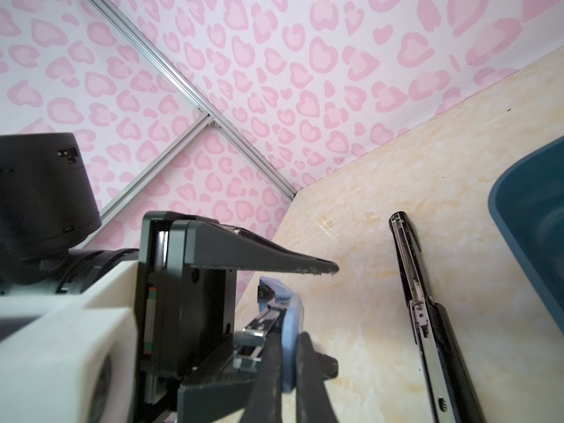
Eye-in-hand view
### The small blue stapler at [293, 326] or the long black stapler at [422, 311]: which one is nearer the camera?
the small blue stapler

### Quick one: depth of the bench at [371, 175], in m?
around 0.534 m

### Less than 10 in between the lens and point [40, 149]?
yes

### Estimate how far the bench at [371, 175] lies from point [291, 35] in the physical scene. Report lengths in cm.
around 35.4 cm

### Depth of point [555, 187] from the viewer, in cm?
around 20.7 cm

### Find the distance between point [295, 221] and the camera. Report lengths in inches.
around 27.9 in

